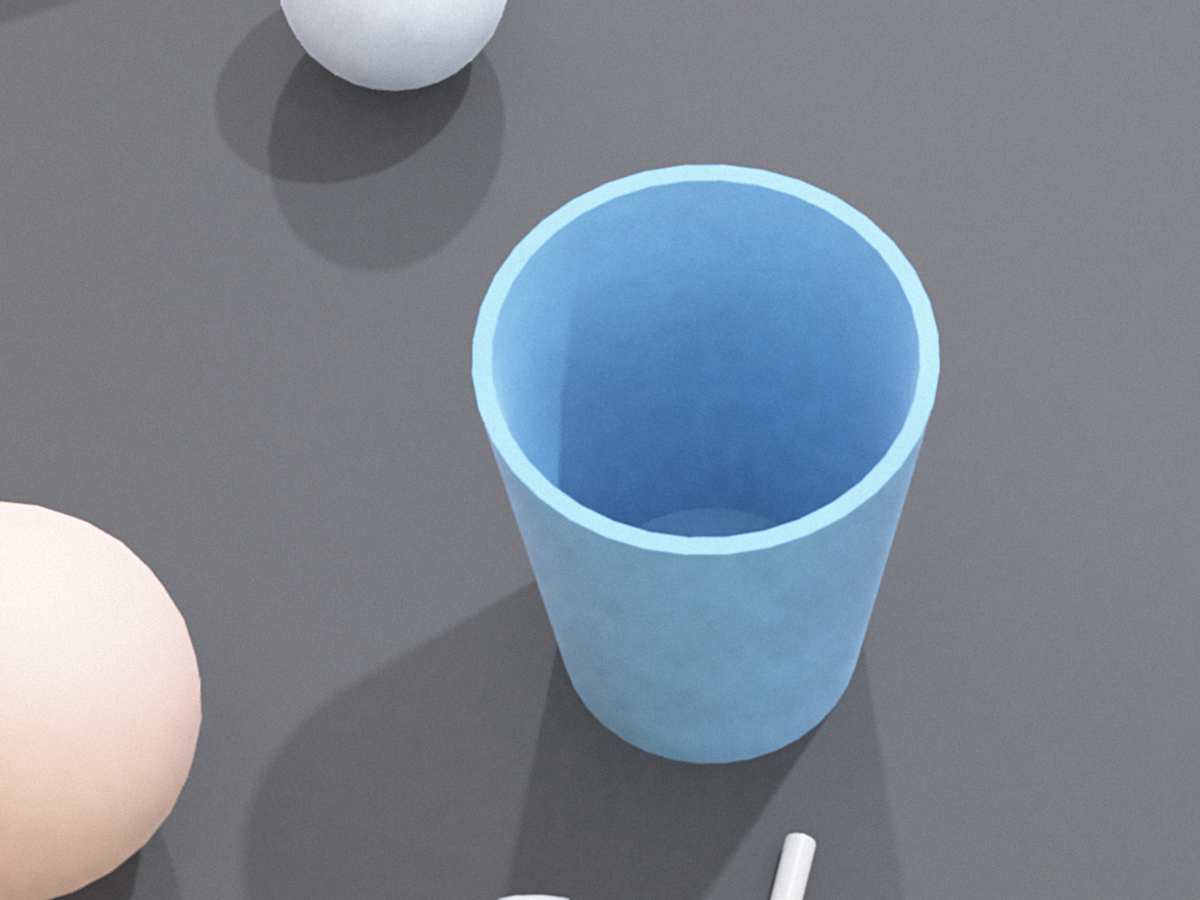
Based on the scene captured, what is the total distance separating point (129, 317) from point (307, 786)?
104mm

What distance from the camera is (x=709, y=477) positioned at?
0.859m

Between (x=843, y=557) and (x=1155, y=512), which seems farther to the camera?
(x=1155, y=512)

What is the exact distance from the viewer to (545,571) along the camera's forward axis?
80.3 centimetres

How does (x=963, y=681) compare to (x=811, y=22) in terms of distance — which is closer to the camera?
(x=963, y=681)

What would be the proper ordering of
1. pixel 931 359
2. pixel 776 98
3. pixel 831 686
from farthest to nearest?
pixel 776 98 > pixel 831 686 > pixel 931 359

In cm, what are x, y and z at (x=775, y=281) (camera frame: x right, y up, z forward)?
(2.9, 2.8, 81.7)

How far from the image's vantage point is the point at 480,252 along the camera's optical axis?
0.901 meters

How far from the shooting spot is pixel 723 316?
32.55 inches

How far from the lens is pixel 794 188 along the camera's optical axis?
80.0 cm

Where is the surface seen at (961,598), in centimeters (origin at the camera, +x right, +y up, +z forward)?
(6.3, -2.6, 85.9)

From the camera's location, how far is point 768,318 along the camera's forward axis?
32.45 inches

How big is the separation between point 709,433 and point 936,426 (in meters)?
0.050

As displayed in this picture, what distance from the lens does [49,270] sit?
0.902m

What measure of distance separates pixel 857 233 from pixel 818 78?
0.130m

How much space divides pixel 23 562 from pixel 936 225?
198 mm

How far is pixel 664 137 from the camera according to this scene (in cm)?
91.4

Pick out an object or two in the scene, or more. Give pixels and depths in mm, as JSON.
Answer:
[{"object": "cup", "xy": [707, 425], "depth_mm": 849}]
